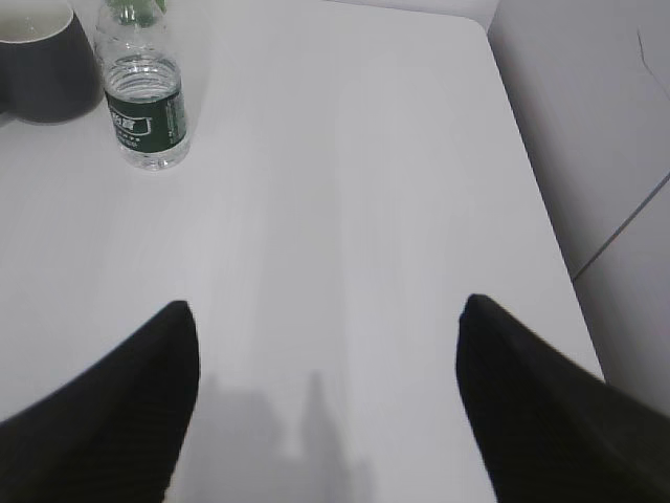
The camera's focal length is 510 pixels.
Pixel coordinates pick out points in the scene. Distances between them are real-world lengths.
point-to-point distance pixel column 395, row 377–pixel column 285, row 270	4.4 inches
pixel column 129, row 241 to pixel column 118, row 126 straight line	3.5 inches
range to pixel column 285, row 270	15.2 inches
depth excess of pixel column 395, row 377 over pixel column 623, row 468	11.2 inches
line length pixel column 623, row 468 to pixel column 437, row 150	17.4 inches
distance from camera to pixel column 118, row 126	15.7 inches
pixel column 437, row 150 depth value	19.1 inches
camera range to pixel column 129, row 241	15.3 inches
